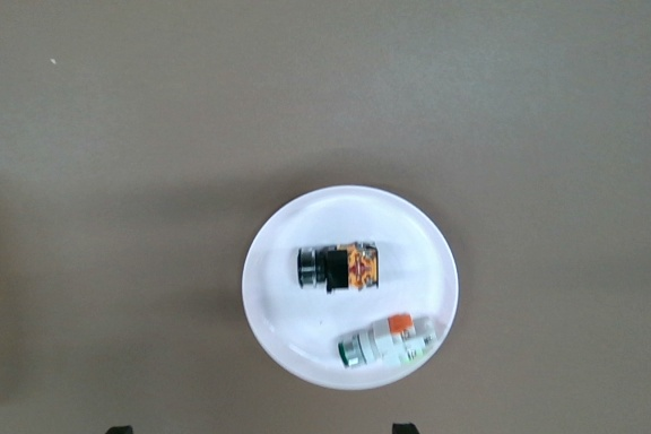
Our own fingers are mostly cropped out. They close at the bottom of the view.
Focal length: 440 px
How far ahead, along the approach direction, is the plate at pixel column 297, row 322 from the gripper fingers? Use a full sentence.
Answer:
The approach-axis offset between the TCP and the plate is 0.247 meters.
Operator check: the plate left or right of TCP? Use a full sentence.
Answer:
With respect to the fingers, the plate is located on the right.
